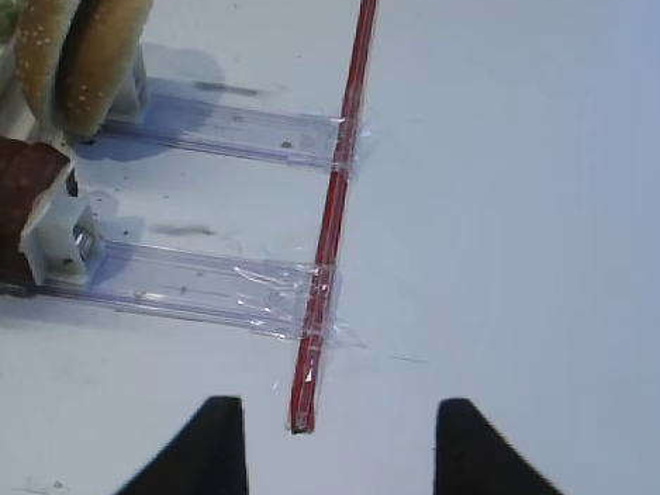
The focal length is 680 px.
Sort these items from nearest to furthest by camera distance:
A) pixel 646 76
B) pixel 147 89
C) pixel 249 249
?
pixel 249 249 → pixel 147 89 → pixel 646 76

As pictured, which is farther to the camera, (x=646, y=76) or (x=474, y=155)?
(x=646, y=76)

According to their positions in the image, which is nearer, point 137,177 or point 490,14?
point 137,177

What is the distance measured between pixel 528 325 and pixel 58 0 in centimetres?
26.5

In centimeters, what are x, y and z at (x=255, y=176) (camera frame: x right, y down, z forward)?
(-4.1, -3.9, 38.1)

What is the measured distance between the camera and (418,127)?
0.414 metres

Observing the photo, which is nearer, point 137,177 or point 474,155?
point 137,177

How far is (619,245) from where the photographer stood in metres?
0.371

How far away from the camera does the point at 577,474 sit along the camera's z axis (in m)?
0.293

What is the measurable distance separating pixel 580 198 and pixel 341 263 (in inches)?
5.77

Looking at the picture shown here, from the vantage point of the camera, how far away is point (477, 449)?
96mm

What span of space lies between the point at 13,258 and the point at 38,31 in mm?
103

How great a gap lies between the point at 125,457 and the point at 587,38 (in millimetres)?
401

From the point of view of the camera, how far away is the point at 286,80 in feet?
1.409

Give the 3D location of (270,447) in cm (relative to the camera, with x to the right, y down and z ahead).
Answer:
(-2.5, 8.5, 29.0)

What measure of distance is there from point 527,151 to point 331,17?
16.4cm

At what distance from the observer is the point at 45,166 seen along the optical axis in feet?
0.980

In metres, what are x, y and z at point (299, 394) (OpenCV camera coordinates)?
(-0.014, 0.066, 0.305)

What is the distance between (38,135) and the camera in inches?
14.91

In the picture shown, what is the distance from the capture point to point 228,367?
310 millimetres

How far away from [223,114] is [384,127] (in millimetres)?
96

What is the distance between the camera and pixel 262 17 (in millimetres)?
465

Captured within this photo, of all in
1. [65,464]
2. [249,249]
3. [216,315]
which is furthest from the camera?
[249,249]
